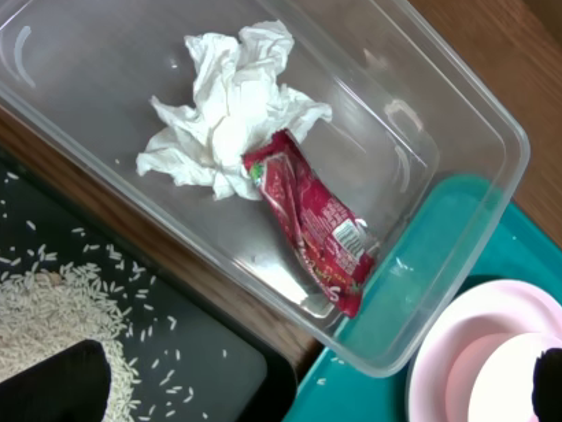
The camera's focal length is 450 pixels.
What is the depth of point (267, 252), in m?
0.33
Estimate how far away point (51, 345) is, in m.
0.28
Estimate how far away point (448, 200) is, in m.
0.37
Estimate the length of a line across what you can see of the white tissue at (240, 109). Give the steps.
Actual size ~ 12.2 cm
Edges: (214, 192), (268, 23)
Size in pixels = sqrt((268 - 214)**2 + (192 - 23)**2) = 177 px
